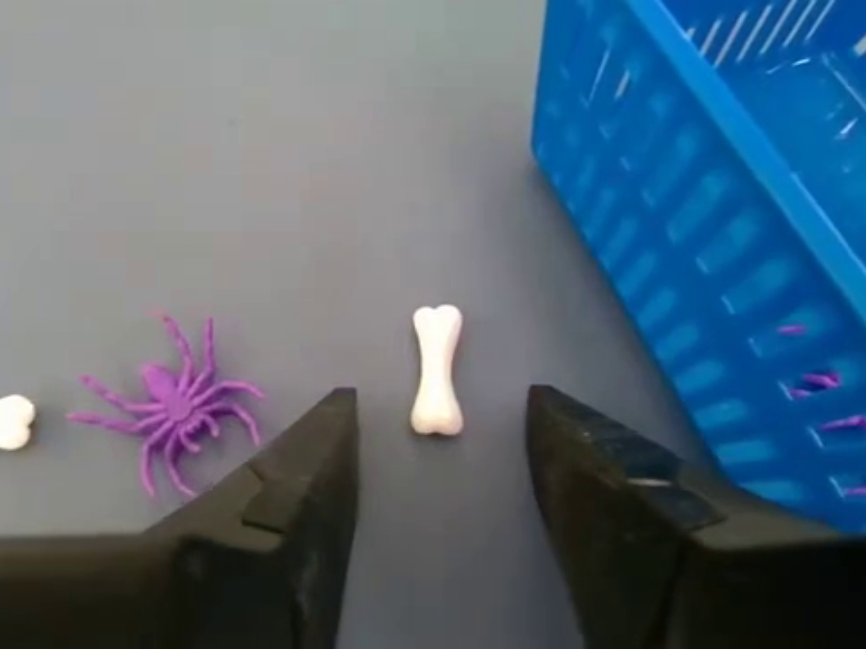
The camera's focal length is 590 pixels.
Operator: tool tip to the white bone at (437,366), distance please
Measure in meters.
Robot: 0.010 meters
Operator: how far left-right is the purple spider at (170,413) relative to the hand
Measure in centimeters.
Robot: left 5.0 centimeters
